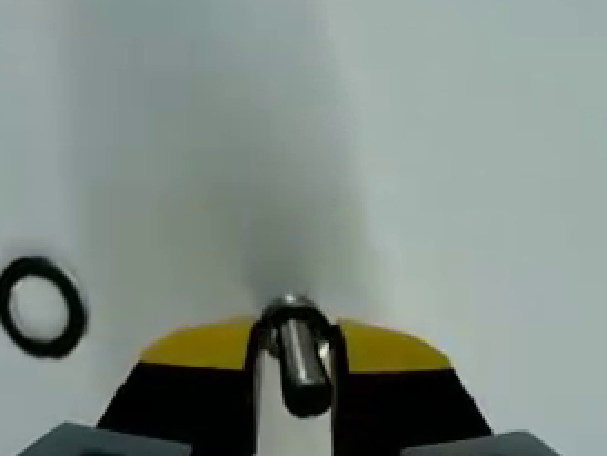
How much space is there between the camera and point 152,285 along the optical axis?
13.9 centimetres

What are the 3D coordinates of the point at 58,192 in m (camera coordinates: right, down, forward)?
(-0.077, -0.008, 0.135)

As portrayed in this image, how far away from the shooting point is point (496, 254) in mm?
147

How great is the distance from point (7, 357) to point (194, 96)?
111 millimetres

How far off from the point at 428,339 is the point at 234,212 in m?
0.07

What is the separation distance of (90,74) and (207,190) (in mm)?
54

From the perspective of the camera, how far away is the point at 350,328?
11.0 centimetres

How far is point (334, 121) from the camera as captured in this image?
0.14 meters

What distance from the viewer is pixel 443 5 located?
0.465 feet

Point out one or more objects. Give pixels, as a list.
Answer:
- short steel bolt [301, 359]

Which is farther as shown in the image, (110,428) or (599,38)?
(599,38)

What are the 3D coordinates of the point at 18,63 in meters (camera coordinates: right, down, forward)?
(-0.096, -0.051, 0.131)

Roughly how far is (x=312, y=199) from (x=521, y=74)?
0.09 metres

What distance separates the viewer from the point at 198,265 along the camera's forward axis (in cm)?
14.0

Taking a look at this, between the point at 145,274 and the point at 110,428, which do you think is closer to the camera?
the point at 110,428

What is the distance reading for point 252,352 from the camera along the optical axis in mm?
97

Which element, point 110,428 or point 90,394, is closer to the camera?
point 110,428

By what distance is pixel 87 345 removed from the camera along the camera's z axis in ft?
0.45
